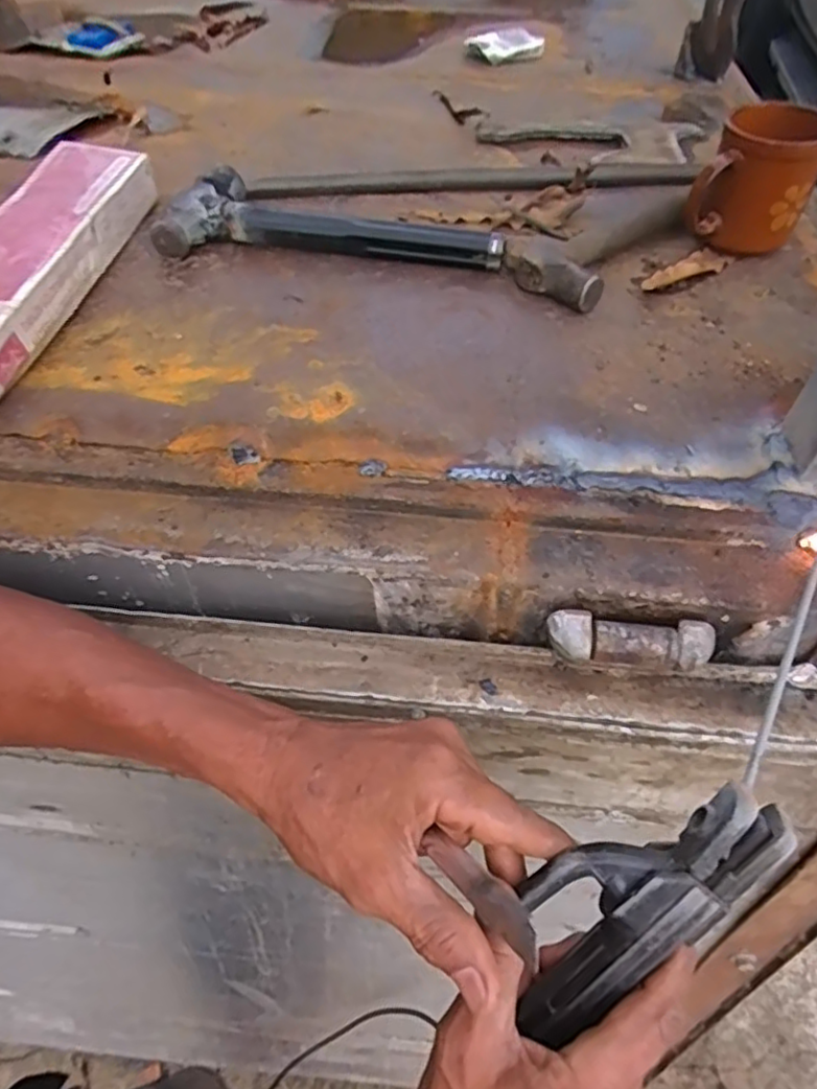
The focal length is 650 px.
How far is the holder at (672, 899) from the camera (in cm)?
27.6
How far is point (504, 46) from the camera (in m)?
0.886
